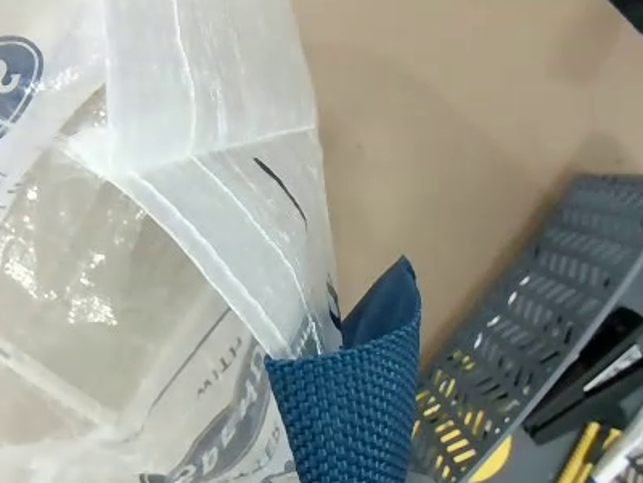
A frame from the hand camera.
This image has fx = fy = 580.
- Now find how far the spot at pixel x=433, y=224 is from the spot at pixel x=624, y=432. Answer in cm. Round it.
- 27 centimetres
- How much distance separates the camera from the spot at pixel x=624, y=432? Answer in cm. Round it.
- 45 centimetres
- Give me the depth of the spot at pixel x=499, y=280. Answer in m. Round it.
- 0.40 metres
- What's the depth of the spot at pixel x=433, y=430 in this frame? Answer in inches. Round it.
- 14 inches
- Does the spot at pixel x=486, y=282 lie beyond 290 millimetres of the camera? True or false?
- true
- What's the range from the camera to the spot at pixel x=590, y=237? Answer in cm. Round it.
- 34 centimetres
